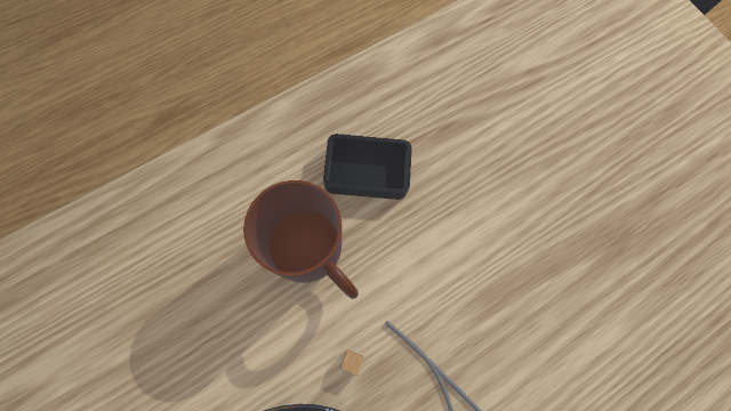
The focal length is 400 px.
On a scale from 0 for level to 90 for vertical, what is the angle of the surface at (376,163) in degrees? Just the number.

0

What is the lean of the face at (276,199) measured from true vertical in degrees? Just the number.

1

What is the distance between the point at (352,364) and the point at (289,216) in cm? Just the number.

17.1

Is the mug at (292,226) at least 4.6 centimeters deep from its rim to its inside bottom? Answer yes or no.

yes

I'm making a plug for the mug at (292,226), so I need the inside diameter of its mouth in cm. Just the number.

8.0

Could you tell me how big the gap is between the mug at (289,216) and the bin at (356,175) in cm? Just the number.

2.5

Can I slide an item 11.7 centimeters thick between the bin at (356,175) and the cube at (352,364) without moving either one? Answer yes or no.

yes

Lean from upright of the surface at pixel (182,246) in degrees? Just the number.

90

